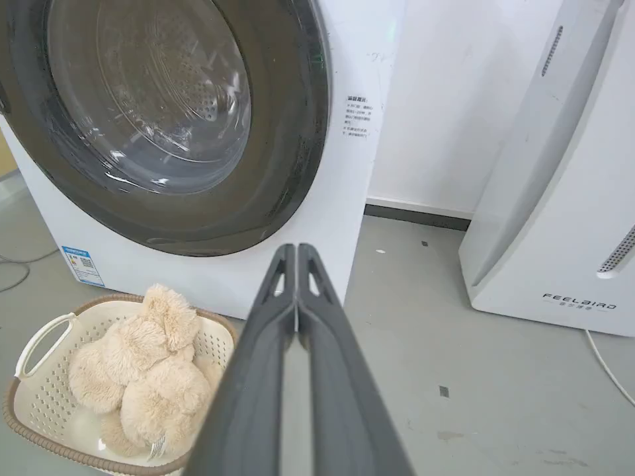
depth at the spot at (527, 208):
24.6 in
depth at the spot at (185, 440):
17.0 in
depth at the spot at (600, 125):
18.8 in
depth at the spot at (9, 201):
39.1 in
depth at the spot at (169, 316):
19.5 in
